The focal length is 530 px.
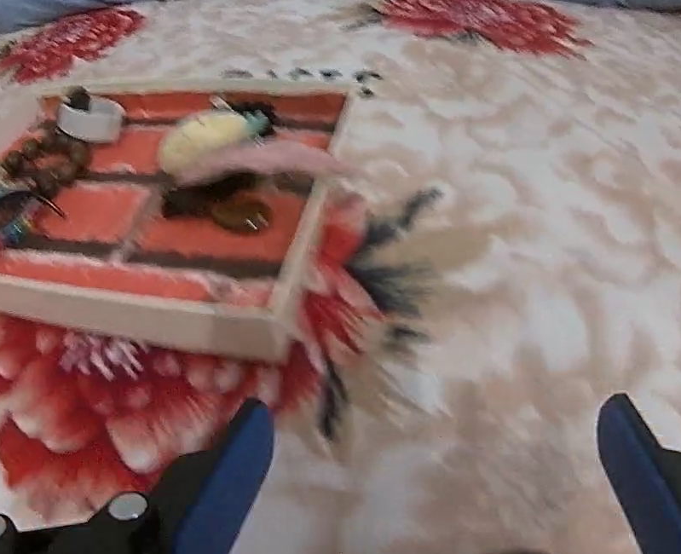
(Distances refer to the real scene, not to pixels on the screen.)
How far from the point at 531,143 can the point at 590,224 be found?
0.311ft

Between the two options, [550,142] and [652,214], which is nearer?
[652,214]

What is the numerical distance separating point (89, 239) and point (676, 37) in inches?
29.82

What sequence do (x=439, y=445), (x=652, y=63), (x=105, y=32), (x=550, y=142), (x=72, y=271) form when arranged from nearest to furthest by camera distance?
(x=439, y=445), (x=72, y=271), (x=550, y=142), (x=652, y=63), (x=105, y=32)

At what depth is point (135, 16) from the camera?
68.0cm

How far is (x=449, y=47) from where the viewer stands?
48.6 centimetres

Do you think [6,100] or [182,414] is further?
[6,100]

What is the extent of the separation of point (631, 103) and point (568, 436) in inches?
13.95

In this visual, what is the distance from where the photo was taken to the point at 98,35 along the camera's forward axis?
62.7cm

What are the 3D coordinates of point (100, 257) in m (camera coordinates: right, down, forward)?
(-0.149, -0.011, 0.302)

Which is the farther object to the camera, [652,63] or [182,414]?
[652,63]

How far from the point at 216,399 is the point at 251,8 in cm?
57.5

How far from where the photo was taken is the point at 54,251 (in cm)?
30.9

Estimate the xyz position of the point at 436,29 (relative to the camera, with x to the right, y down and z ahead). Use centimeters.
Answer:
(10.3, -28.4, 54.9)

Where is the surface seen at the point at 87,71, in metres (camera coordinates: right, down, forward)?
(-0.303, -0.230, 0.527)

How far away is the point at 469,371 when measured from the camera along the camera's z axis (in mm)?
238

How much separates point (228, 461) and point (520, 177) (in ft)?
0.98

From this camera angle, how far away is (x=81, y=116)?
369 millimetres

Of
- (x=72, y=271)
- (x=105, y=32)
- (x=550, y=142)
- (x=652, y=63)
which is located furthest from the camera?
(x=105, y=32)

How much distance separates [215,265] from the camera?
0.962ft

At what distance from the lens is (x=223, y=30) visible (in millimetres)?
578

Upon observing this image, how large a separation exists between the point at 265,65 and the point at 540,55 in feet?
0.93

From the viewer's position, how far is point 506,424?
21.6cm
